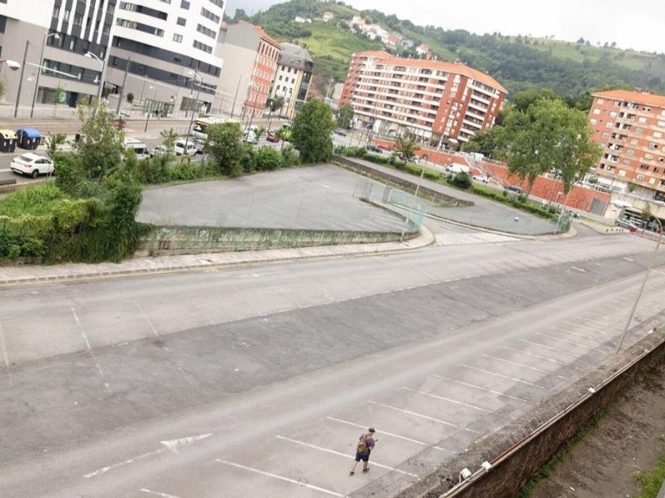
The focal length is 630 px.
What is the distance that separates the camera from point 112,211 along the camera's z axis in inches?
1135

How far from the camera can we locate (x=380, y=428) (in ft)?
66.4

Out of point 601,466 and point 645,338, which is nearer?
point 601,466

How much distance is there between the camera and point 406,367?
2568 cm

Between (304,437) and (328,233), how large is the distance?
24.8 meters

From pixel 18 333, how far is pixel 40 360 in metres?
1.88

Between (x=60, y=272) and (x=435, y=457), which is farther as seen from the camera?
(x=60, y=272)

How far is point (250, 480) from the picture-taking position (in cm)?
1606

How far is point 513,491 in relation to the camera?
15.2 metres

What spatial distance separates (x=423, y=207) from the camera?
67950 millimetres

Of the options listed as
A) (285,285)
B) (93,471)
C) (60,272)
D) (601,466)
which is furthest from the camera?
(285,285)

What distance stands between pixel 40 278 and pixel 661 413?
2430 cm

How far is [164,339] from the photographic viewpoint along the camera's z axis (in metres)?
23.0

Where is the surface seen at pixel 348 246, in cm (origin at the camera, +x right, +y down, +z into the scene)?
(111, -15, 4442)

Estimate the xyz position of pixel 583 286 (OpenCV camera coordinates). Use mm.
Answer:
(19341, 2911, 49494)

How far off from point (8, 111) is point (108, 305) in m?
50.7

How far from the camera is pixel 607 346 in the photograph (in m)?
34.0

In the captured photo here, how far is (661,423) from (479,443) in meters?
11.1

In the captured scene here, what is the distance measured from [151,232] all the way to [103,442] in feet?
53.1

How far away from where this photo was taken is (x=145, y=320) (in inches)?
946

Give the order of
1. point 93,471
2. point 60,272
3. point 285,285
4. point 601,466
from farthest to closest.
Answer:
point 285,285
point 60,272
point 601,466
point 93,471

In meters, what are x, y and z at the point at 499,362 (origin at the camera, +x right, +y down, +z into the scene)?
(7.34, 5.02, 28.16)

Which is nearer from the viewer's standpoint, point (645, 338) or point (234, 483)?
point (234, 483)
